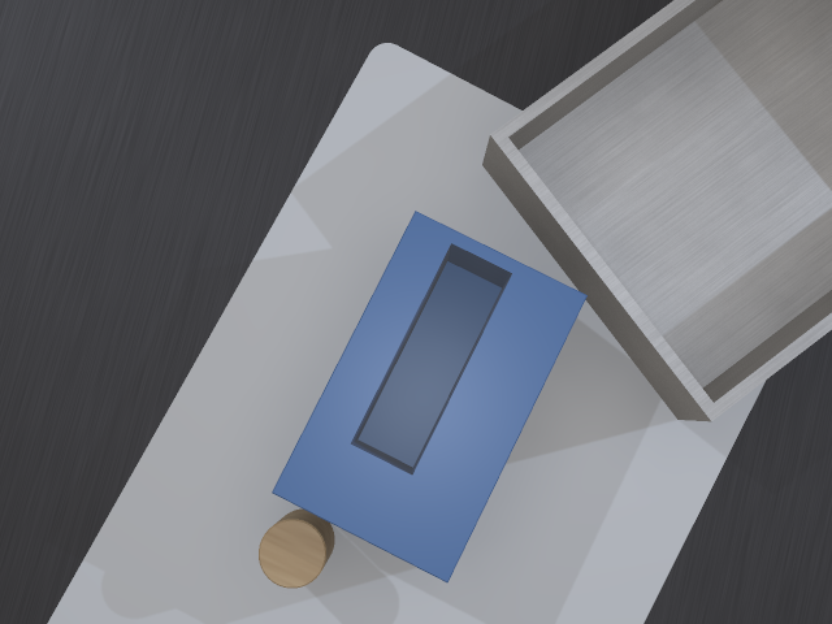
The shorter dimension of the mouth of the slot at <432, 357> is 1.1 inches.
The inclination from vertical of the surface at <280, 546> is 90 deg.
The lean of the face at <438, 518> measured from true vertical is 90 deg.
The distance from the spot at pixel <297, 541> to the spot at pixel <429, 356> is 3.9 inches.
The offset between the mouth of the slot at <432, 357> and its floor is 1.8 inches.
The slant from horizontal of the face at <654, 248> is 0 deg.
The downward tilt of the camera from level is 84 deg.
